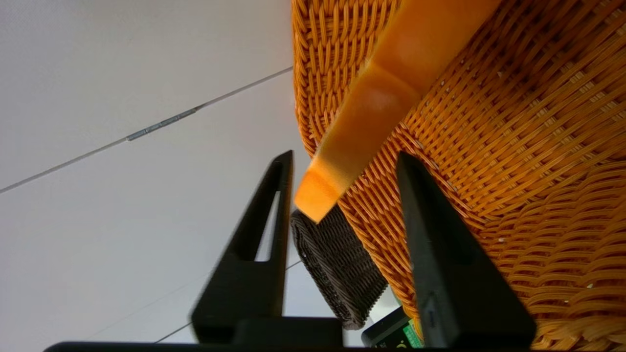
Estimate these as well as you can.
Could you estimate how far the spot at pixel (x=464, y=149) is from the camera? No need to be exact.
Looks like 215 mm.
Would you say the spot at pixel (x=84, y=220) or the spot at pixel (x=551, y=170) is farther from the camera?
The spot at pixel (x=84, y=220) is deeper.
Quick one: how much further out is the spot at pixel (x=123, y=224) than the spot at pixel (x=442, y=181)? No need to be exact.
The spot at pixel (x=123, y=224) is farther by 44 mm.
